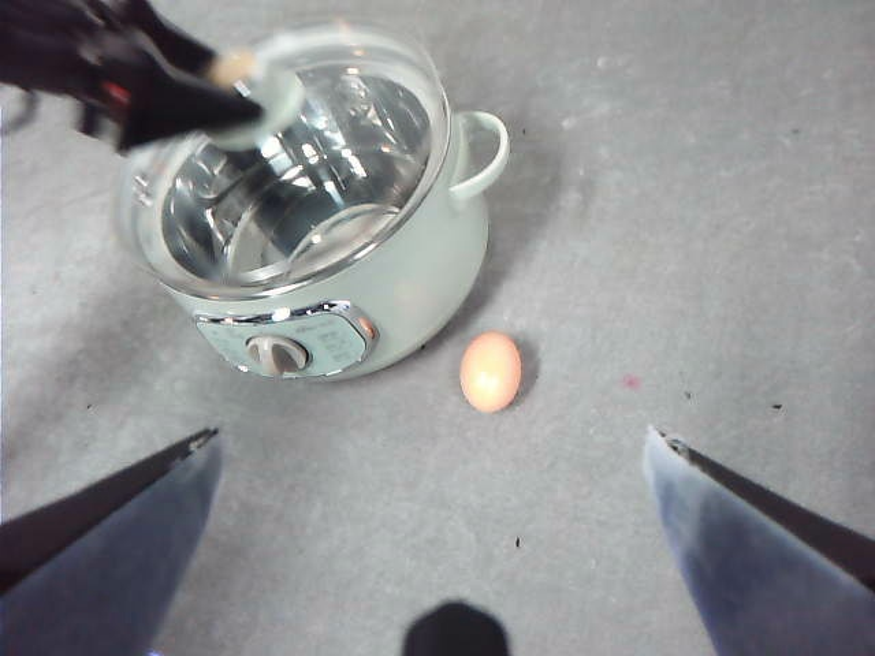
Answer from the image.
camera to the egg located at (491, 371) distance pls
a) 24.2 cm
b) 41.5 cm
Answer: b) 41.5 cm
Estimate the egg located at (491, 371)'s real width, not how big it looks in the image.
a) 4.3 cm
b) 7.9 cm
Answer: a) 4.3 cm
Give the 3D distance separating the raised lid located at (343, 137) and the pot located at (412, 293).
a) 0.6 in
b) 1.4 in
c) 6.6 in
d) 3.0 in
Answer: c) 6.6 in
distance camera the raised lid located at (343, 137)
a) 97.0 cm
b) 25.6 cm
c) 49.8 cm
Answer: c) 49.8 cm
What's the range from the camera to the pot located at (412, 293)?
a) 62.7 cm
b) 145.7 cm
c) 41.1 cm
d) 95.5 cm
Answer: c) 41.1 cm
